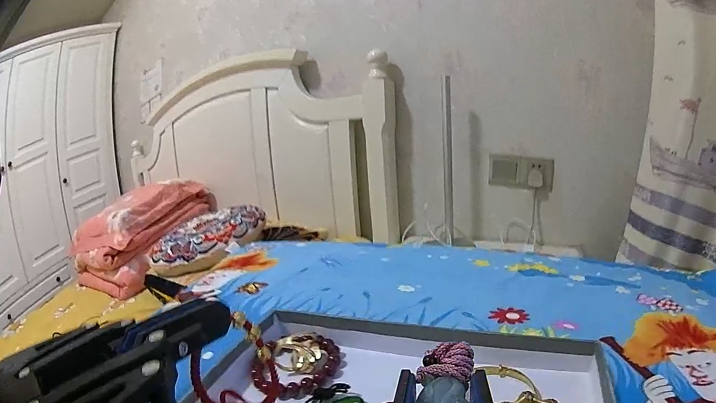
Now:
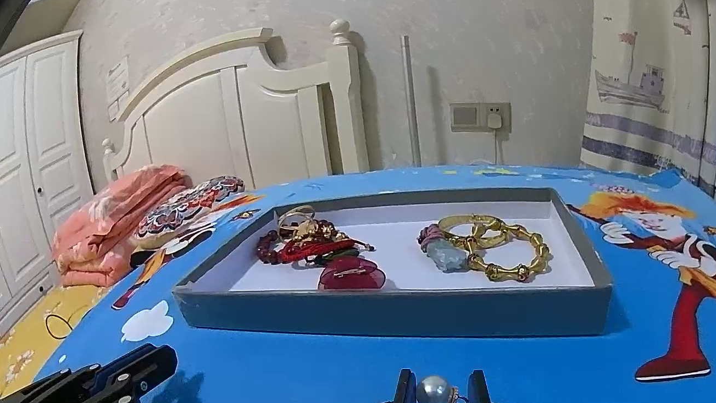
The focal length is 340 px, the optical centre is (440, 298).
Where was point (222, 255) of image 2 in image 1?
[211, 380]
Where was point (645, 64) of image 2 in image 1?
[706, 138]
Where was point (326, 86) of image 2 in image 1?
[359, 121]
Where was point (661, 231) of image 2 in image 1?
[707, 386]
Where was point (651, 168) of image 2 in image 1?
[699, 258]
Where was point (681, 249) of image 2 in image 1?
out of view
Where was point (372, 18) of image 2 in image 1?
[413, 52]
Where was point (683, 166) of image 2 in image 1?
out of view
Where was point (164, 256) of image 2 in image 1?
hidden
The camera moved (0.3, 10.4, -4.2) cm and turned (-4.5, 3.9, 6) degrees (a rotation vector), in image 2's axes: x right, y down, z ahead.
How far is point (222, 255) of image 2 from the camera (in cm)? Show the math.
Match in image 1: (211, 380)
Lens distortion: too large to triangulate
Depth by eye ≈ 24.9 cm
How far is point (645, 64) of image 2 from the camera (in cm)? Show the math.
Match in image 1: (706, 138)
Lens distortion: too large to triangulate
Depth by eye ≈ 46.2 cm
